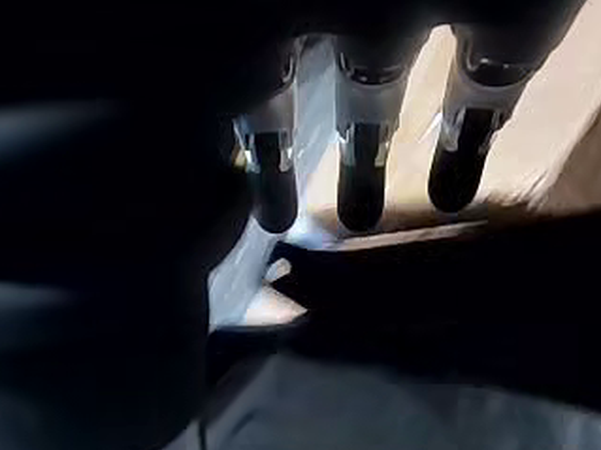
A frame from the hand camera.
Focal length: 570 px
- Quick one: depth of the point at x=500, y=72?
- 4.1in.
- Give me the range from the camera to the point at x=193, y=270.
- 2.7in.
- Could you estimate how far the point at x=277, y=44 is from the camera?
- 2.5in.
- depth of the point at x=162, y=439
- 2.9in.
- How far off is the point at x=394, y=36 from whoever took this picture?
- 3.2in.
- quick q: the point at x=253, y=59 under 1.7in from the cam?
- No.
